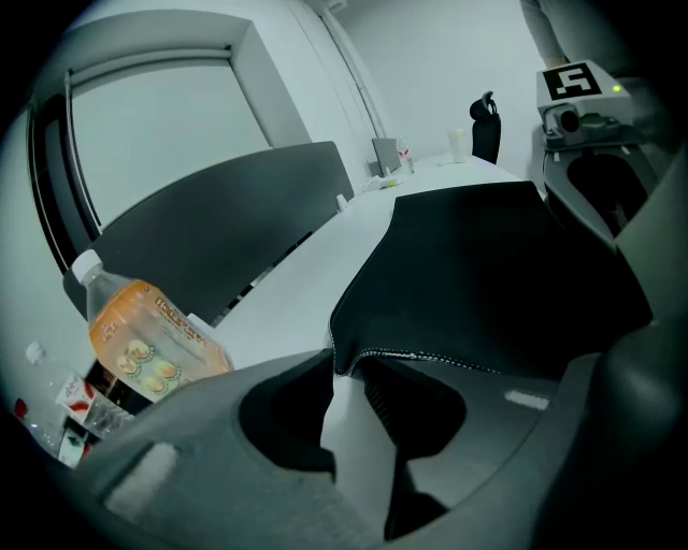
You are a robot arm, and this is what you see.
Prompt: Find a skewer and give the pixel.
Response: I'd need a view that shows the skewer, and this one doesn't.

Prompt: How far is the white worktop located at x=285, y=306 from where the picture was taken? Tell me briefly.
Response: Measured from the camera, the white worktop located at x=285, y=306 is 9.2in away.

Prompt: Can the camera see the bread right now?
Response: No

